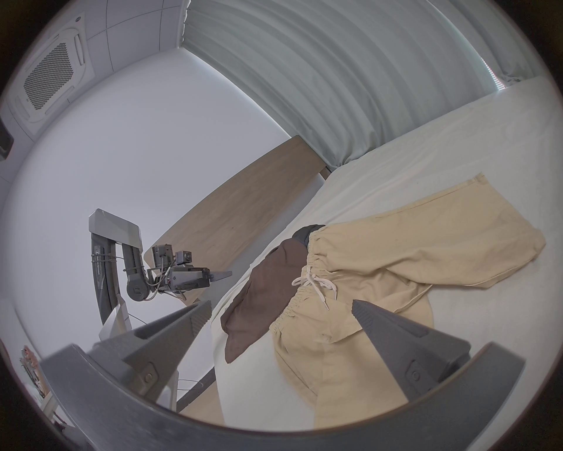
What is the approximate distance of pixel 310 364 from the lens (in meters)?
0.19

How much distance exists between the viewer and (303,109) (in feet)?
3.44

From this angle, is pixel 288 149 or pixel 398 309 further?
pixel 288 149

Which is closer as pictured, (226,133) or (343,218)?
(343,218)

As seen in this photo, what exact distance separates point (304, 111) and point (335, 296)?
1333mm

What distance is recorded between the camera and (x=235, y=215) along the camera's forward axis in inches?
36.60

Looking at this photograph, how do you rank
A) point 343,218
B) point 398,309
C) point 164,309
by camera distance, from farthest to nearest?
point 164,309 > point 343,218 > point 398,309

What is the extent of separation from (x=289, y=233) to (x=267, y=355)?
577mm

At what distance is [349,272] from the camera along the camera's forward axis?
27.9 centimetres

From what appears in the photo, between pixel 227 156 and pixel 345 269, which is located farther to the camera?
pixel 227 156

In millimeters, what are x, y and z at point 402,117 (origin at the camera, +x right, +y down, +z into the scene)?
(780, -686, 673)

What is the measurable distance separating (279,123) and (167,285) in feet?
4.87

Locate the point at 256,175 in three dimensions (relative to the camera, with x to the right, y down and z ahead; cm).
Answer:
(-17.0, -35.3, 104.1)

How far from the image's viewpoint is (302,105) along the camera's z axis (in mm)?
1034

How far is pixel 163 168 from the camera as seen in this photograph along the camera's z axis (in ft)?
2.73

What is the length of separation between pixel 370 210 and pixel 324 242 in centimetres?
19.3

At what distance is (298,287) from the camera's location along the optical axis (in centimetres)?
37.2

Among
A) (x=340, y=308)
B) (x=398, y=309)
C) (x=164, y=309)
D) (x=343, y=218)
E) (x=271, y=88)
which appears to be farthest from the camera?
(x=271, y=88)

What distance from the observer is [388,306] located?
174mm

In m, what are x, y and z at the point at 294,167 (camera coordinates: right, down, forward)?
(0.111, -0.464, 1.175)

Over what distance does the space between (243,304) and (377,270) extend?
397 mm

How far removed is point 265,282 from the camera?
0.45 m

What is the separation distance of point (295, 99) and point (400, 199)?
3.879 ft
